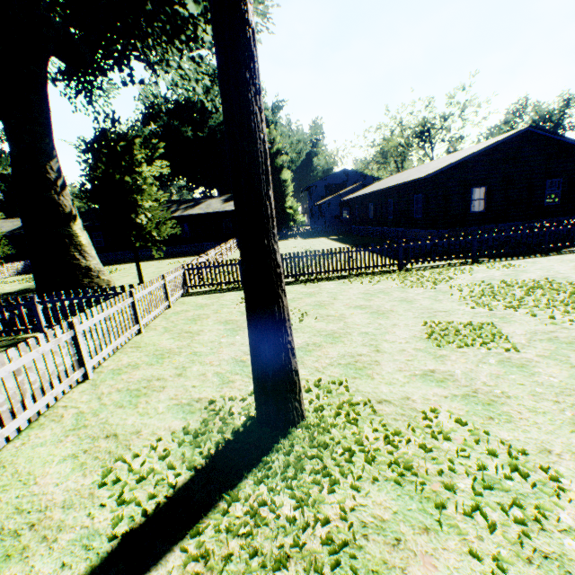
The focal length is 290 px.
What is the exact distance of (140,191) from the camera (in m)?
12.8

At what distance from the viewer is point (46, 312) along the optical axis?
912cm

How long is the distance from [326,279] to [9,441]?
1068cm

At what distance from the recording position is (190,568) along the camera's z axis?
244 cm

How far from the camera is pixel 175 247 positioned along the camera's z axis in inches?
1347

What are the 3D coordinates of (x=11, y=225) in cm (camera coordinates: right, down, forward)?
(-3691, -834, 3841)

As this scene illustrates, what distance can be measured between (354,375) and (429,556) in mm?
2785

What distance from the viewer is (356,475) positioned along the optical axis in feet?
10.3

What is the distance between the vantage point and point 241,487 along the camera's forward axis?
3098 mm

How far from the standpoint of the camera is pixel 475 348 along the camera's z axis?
5.58 metres

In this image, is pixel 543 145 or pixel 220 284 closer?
pixel 220 284

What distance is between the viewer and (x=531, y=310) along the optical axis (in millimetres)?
6961

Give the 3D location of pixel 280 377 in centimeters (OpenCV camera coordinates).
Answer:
(-9, 117, 372)

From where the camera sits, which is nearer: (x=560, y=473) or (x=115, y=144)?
(x=560, y=473)

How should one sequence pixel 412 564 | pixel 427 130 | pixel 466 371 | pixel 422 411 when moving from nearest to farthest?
pixel 412 564 < pixel 422 411 < pixel 466 371 < pixel 427 130

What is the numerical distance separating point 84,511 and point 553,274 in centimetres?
1367

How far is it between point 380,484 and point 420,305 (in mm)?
6155

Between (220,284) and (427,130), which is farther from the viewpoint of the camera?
(427,130)

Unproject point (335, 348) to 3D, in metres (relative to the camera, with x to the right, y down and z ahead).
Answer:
(1.03, 1.30, 6.18)

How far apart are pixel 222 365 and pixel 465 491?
4413mm

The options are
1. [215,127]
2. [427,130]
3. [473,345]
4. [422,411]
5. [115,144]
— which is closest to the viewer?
[422,411]

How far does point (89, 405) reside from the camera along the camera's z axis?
4992mm

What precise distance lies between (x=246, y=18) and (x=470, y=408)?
17.5ft
